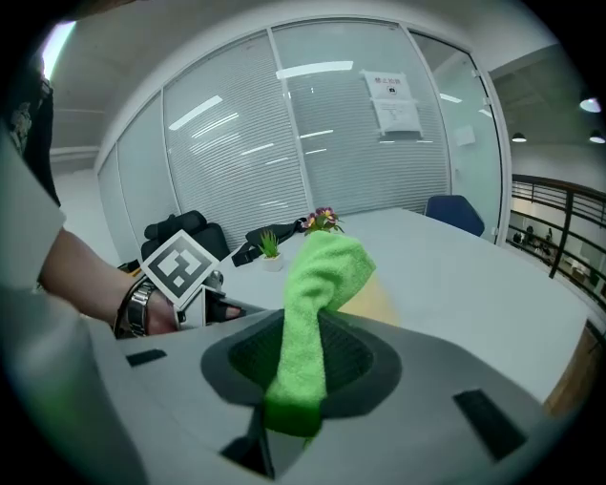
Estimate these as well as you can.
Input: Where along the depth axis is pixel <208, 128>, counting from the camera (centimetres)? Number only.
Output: 76.0
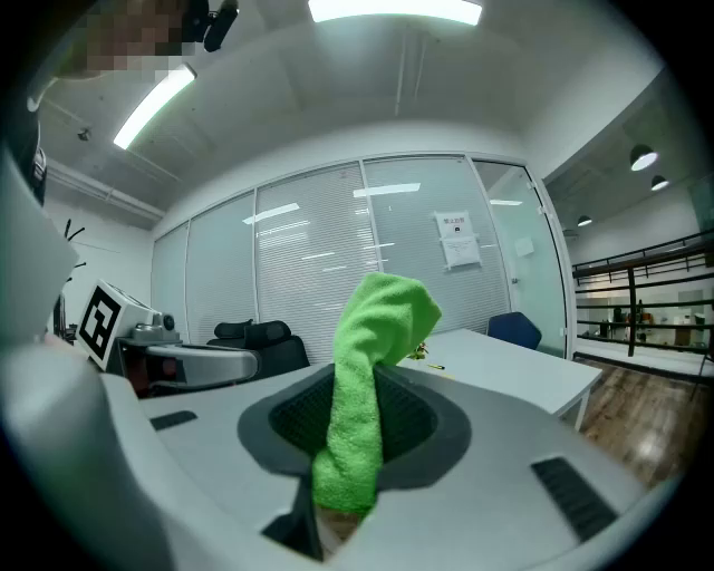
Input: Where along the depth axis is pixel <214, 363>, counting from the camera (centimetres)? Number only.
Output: 9.9
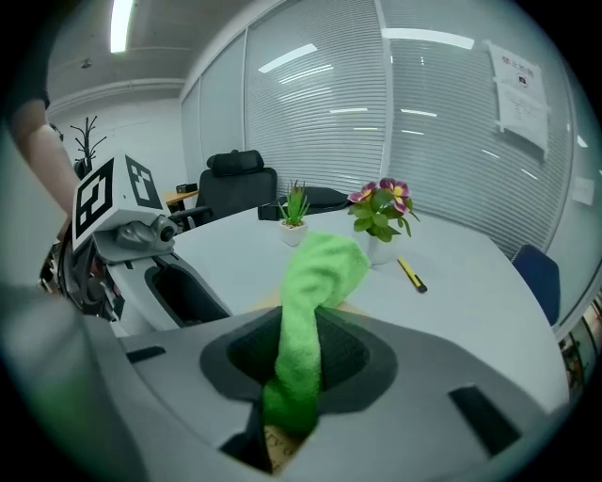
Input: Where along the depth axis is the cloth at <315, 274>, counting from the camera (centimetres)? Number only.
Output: 11.0
